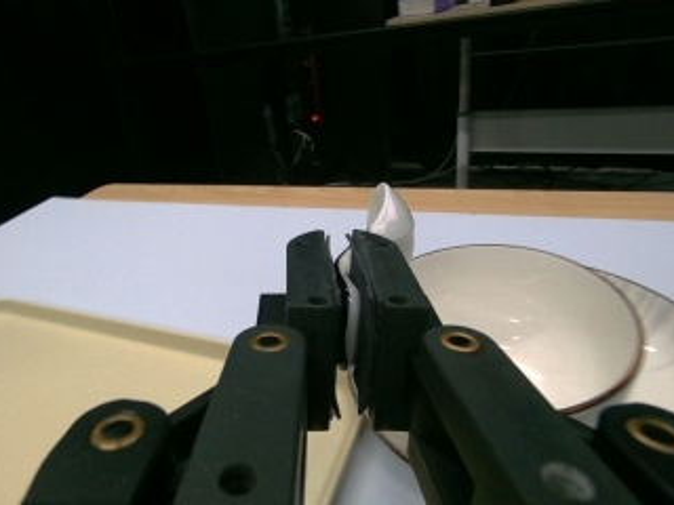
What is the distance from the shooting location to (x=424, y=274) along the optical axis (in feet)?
0.82

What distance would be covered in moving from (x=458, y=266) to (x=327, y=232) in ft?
0.69

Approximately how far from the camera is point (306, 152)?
194.5cm

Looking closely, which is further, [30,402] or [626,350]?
[30,402]

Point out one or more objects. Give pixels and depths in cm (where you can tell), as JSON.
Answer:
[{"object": "spoon", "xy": [390, 217]}, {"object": "bowl", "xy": [529, 316], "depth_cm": 24.4}]

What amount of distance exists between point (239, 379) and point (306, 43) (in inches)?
50.63

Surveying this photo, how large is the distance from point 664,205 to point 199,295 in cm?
43.6

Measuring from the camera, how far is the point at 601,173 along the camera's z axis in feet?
5.91

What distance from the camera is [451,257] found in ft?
0.84

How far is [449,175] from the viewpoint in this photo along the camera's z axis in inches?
73.15

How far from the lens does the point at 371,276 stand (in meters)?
0.09

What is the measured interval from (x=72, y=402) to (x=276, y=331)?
28.3 cm

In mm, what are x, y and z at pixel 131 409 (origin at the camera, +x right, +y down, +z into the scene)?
(-27, 21, 59)

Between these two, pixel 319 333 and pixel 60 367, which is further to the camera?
pixel 60 367

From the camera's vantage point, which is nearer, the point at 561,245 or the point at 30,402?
the point at 30,402

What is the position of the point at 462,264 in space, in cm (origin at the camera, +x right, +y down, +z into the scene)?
(6.7, 0.6, 25.5)

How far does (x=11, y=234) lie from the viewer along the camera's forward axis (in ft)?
1.76

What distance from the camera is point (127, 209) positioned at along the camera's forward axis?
559 millimetres
